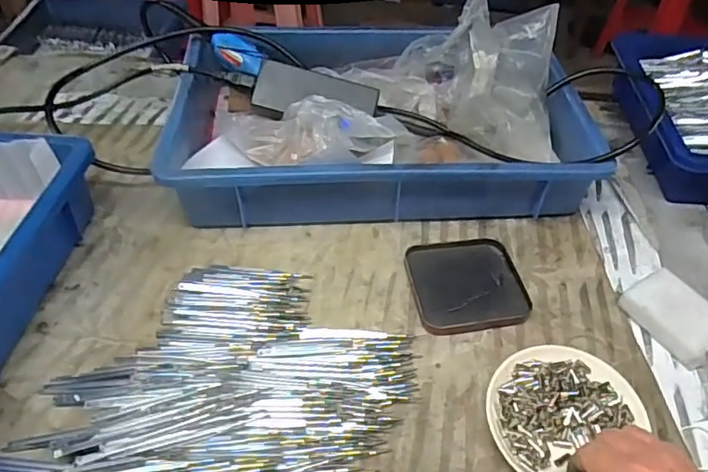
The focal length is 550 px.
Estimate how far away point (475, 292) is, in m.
0.521
